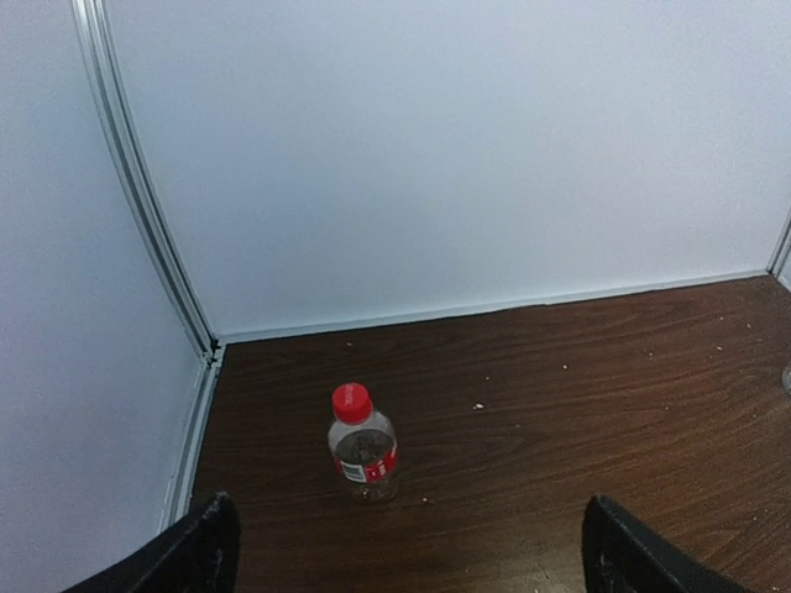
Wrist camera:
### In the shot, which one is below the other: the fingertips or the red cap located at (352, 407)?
the fingertips

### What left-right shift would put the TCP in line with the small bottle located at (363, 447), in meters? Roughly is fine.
left by 0.04

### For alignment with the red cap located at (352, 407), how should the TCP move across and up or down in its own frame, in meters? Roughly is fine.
left by 0.05 and down by 0.12

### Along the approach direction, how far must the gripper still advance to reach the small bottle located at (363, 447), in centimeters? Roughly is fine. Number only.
20

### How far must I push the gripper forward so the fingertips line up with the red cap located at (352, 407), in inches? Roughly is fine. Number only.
8

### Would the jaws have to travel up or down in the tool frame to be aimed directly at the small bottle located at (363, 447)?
down

